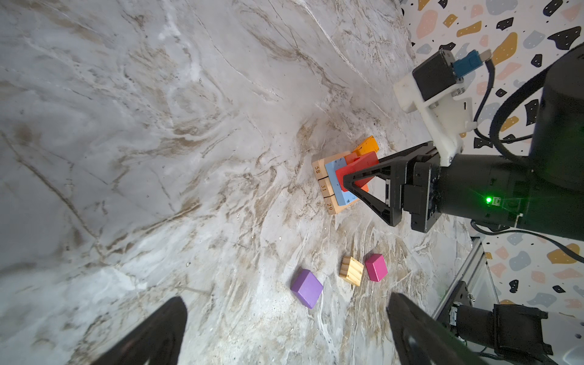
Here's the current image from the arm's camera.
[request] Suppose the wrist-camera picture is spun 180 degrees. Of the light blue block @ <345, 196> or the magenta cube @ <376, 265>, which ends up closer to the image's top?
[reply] The magenta cube.
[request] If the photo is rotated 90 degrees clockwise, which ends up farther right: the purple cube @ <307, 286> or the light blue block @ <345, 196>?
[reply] The light blue block.
